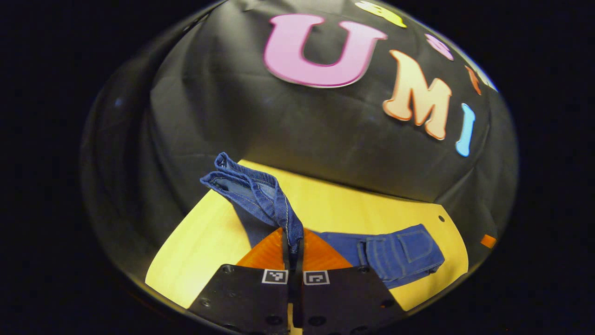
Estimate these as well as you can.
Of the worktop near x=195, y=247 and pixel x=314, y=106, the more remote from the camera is pixel x=314, y=106.
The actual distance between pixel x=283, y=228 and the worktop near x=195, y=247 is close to 25 cm.
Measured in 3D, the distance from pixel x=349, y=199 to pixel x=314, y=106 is 34 cm.
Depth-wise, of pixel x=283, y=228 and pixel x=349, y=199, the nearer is pixel x=283, y=228.
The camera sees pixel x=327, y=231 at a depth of 33 cm.
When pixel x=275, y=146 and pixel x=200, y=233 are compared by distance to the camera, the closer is pixel x=200, y=233.
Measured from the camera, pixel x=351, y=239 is 30 cm away.
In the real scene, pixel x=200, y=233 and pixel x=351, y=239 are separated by 35 cm, point to point.
